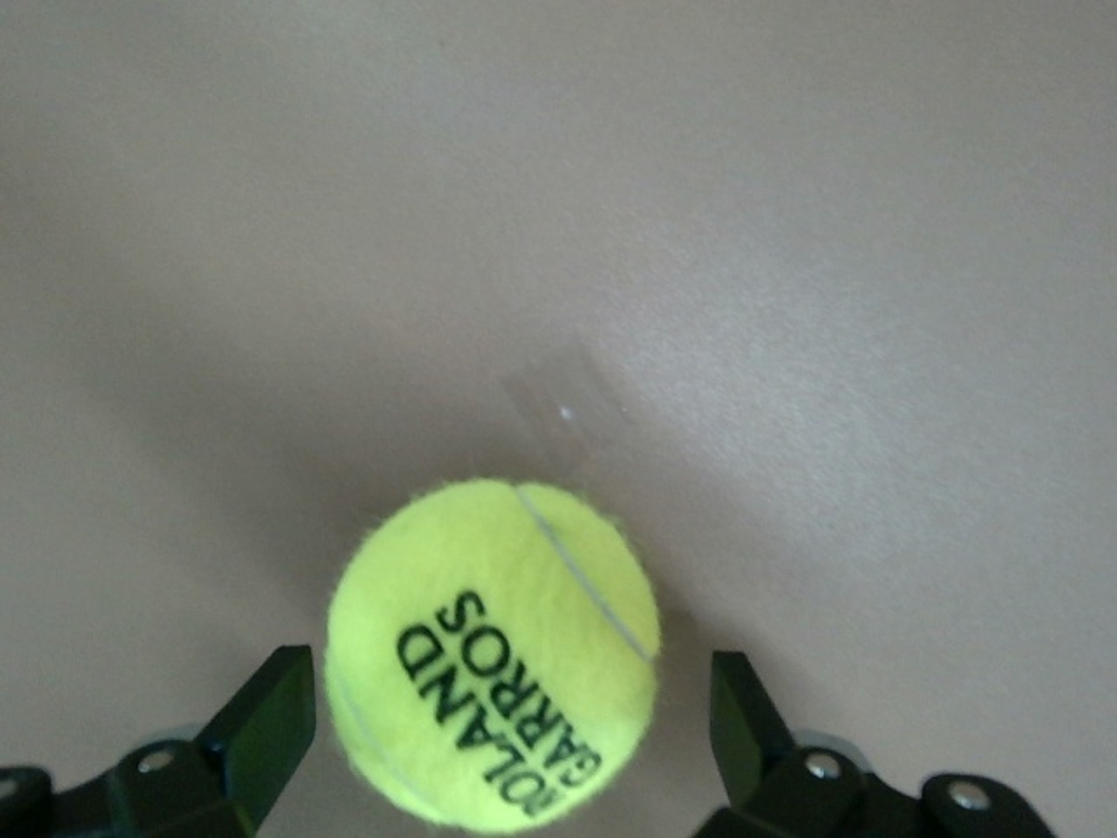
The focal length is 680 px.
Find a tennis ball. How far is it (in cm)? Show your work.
Location: (494, 638)
Opposite edges: (328, 643), (653, 669)
Span in the image = √((653 - 328)² + (669 - 643)²) = 326 px
Actual span ≈ 6.0 cm
Distance from the camera = focal length × actual span / span in the image = 680 × 6.0 / 326 = 12.5 cm
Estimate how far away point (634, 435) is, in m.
0.174
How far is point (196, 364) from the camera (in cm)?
18.5
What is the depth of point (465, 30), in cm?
18.0
